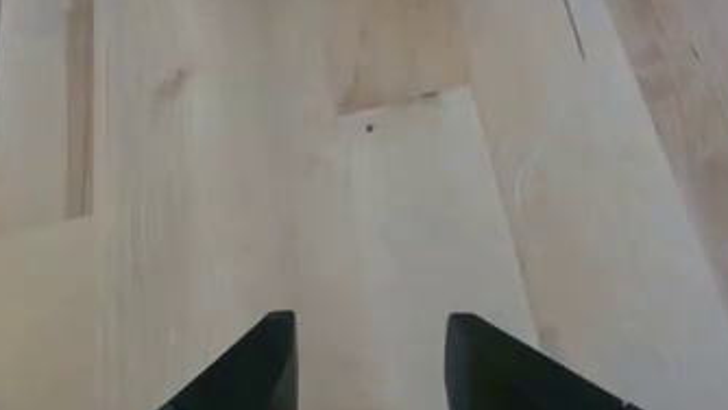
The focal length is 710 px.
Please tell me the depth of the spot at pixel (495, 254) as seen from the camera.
Around 201 mm
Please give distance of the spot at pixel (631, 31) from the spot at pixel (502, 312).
Around 96 mm
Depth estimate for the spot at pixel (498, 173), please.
Around 210 mm
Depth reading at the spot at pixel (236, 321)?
Around 208 mm
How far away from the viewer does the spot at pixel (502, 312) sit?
Around 194 mm
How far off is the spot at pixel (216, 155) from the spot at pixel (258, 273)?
Around 45 mm
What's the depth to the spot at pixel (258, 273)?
Around 213 mm
